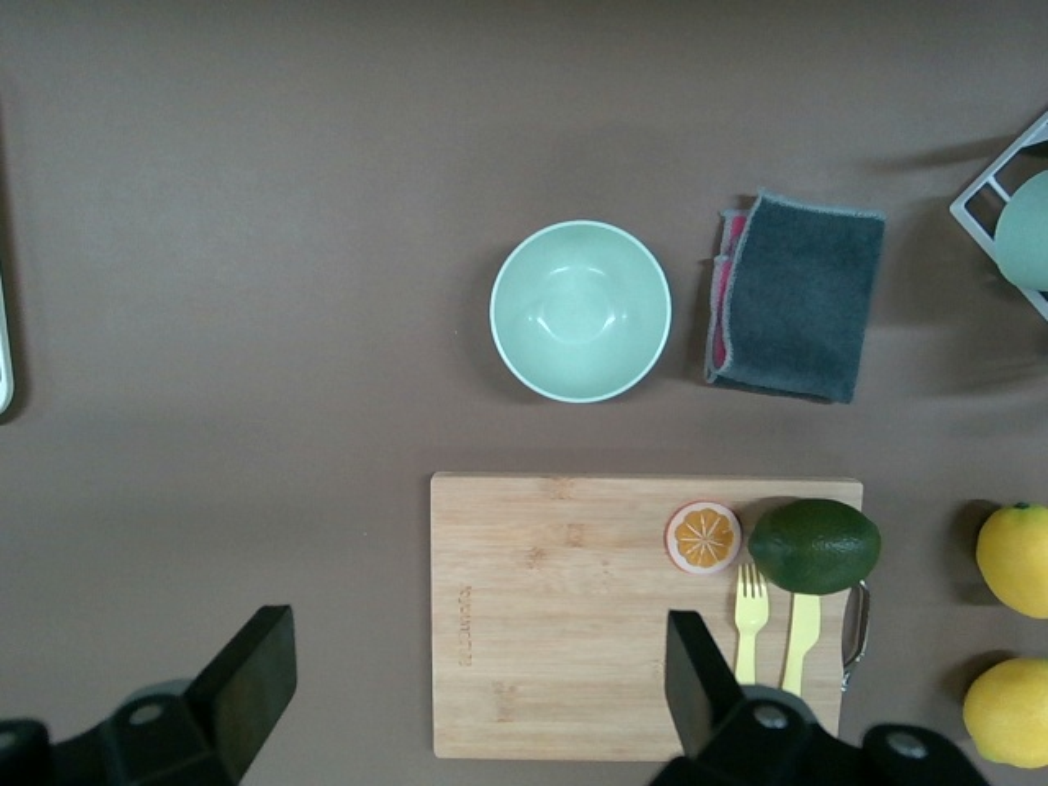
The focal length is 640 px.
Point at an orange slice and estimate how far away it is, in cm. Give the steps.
Position in the image: (704, 533)
Opposite edges: (703, 501), (703, 573)
Span in pixels = 573 - 501 = 72 px
True span ≈ 5.7 cm
Distance from the camera = focal length × true span / span in pixels = 640 × 5.7 / 72 = 50.7 cm
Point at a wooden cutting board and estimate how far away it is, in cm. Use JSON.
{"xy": [559, 582], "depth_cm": 49.0}
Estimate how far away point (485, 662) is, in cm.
50.1
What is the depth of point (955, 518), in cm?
49.4
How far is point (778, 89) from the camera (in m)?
0.447
